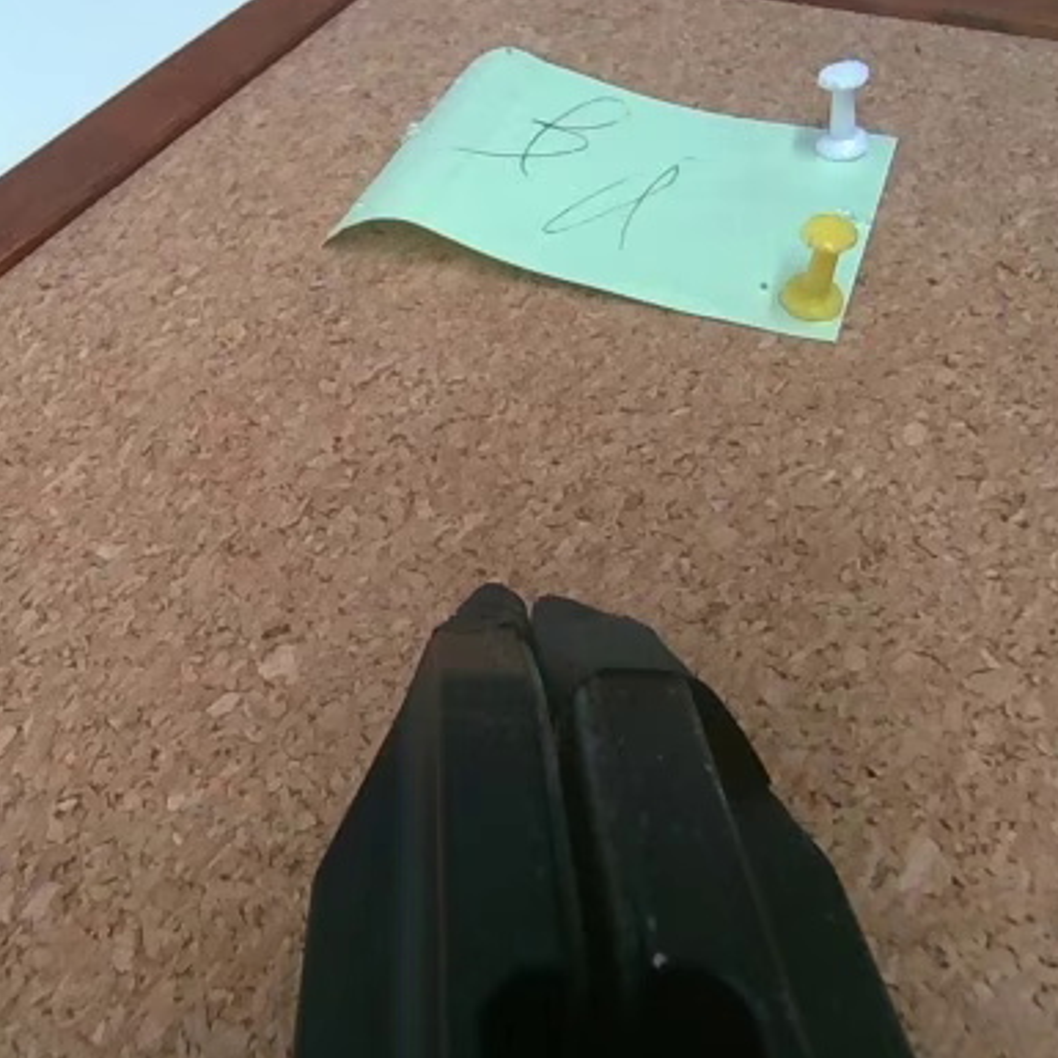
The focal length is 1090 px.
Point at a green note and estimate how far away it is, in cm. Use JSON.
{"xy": [567, 177], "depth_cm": 15.9}
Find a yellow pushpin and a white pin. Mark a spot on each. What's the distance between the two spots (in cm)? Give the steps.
Yellow pushpin: at (812, 295), depth ~ 13.5 cm
White pin: at (842, 144), depth ~ 15.8 cm
Gap in the image plane ~ 3.1 cm
Depth gap = 15.8 - 13.5 = 2.3 cm
Distance = sqrt(gap in the image plane**2 + depth gap**2) = sqrt(3.1**2 + 2.3**2) = 3.9 cm
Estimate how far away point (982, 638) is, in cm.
10.3
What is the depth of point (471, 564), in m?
0.114
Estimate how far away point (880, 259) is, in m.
0.141
